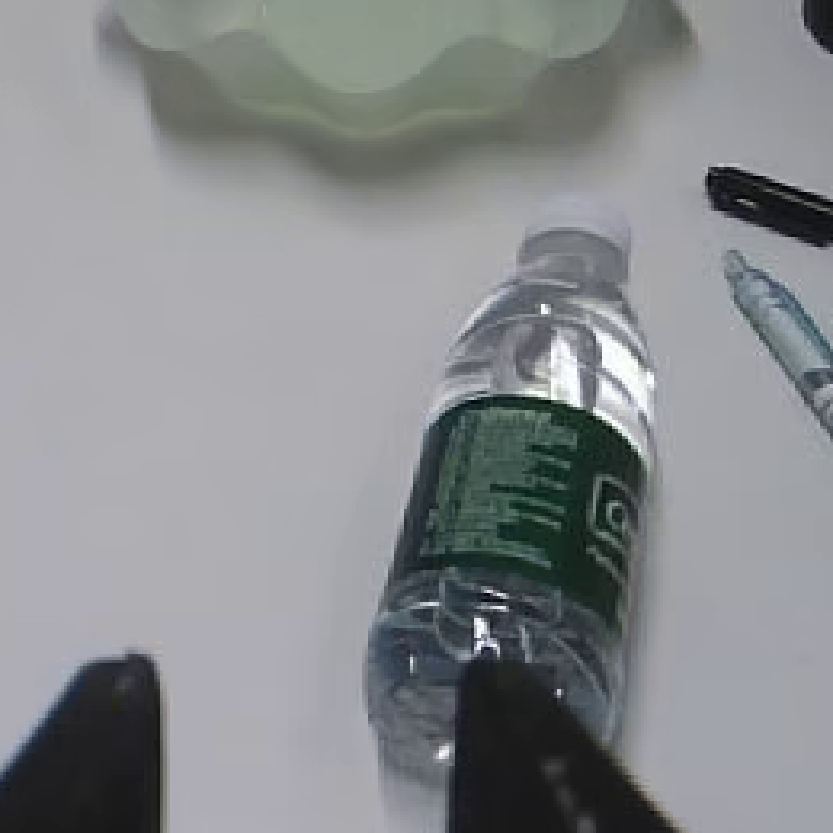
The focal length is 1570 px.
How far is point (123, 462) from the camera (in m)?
0.46
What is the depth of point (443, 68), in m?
0.50
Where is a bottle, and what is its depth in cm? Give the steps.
Location: (533, 472)
Endpoints: (418, 477), (641, 505)
Span in the image = sqrt((641 - 418)^2 + (505 - 477)^2) = 225 px
True span: about 5.5 cm
Depth = focal length * true span / span in the image = 1570 * 5.5 / 225 = 38.4 cm
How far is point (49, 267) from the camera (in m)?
0.51
